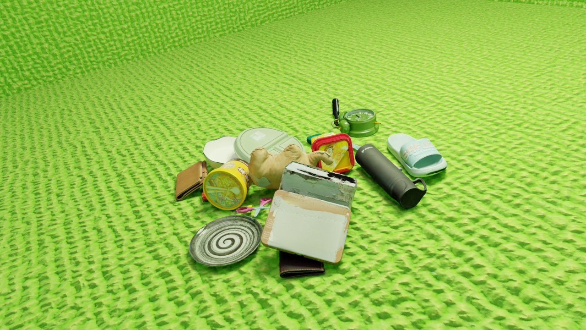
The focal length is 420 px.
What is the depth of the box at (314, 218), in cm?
96.2
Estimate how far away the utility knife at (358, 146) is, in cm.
123.6
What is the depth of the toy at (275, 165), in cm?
112.4
